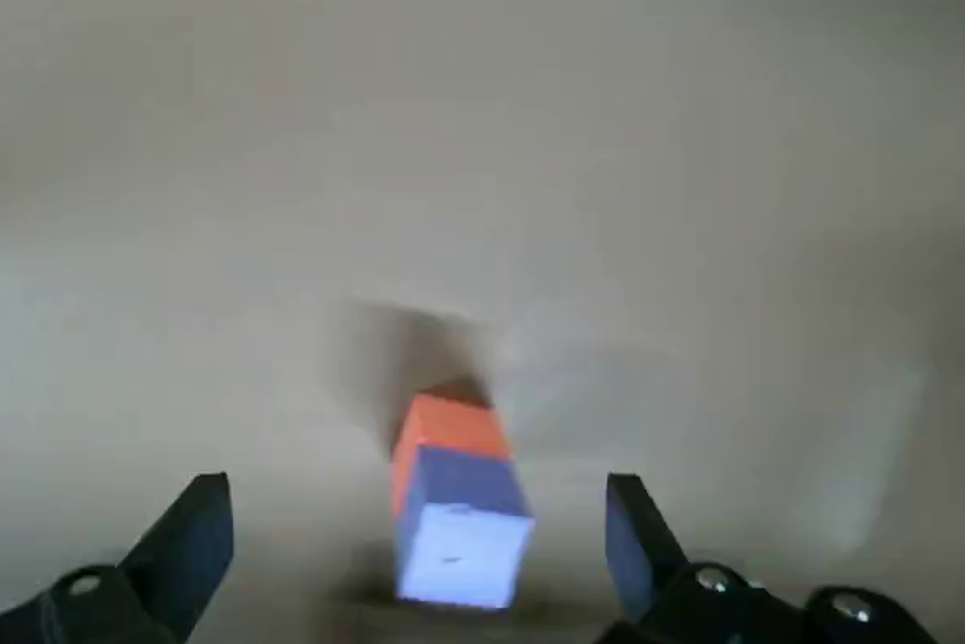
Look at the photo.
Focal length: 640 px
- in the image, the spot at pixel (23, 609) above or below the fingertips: below
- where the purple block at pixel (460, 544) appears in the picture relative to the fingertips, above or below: below
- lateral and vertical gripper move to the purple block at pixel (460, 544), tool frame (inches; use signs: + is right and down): +0.4, +4.7
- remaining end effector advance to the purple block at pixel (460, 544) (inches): 6.7
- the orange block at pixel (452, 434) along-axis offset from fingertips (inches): 9.3
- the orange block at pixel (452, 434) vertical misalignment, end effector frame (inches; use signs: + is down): +3.4
